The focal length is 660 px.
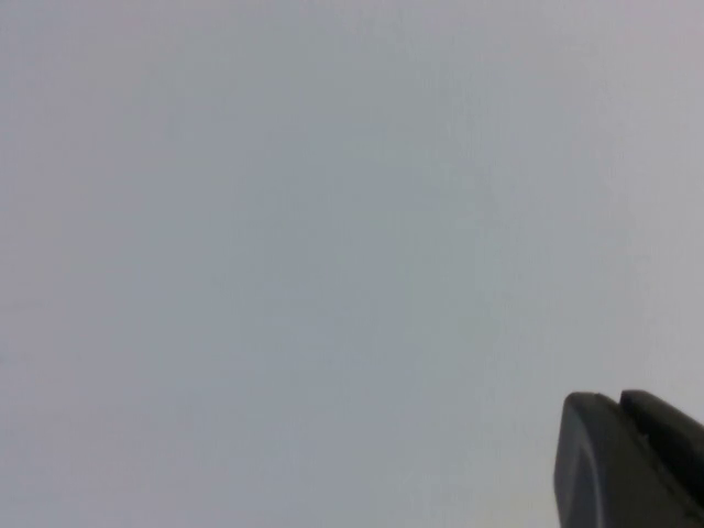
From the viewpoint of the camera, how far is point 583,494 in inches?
3.87

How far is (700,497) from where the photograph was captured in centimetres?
8.4

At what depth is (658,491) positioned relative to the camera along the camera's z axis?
0.259 feet

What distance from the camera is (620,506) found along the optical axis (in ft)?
0.249
